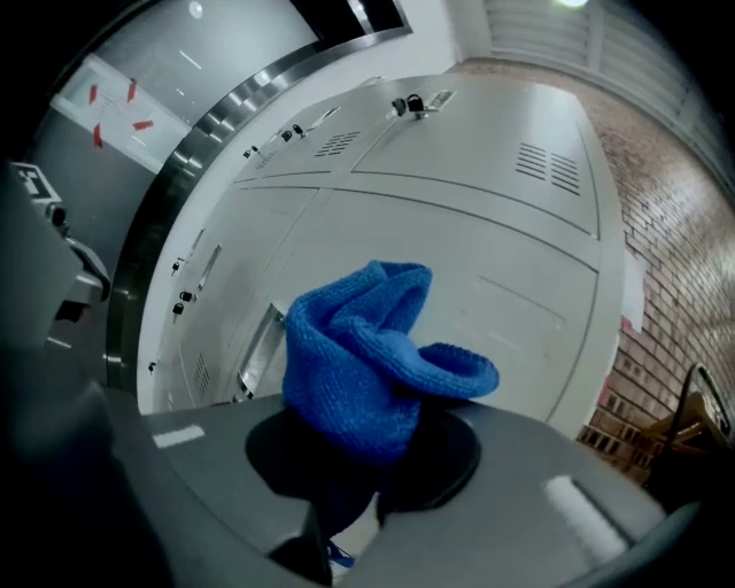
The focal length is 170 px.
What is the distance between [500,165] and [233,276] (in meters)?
0.360

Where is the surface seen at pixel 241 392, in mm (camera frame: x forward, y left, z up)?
(156, 145, -113)

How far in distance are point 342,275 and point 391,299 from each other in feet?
0.239

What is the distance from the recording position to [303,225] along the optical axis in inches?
7.39

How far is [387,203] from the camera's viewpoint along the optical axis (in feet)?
0.489

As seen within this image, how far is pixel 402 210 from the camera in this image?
0.461 ft

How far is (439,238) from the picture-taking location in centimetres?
12.1

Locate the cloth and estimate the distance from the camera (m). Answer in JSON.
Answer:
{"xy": [365, 356], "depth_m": 0.064}

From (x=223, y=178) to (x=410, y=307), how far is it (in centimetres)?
80.5

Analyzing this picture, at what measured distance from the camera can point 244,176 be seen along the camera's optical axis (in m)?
0.417

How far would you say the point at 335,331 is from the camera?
0.228 ft

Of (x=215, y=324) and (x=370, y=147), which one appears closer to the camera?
(x=370, y=147)

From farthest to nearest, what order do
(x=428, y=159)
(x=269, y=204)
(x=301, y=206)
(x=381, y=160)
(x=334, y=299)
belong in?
1. (x=269, y=204)
2. (x=301, y=206)
3. (x=381, y=160)
4. (x=428, y=159)
5. (x=334, y=299)

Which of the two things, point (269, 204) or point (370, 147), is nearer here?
point (370, 147)

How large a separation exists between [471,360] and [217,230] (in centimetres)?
54.6

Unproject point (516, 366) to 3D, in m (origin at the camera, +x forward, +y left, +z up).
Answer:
(0.079, -0.086, -0.043)

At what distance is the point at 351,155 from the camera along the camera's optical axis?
0.201m

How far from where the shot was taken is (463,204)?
0.395 feet
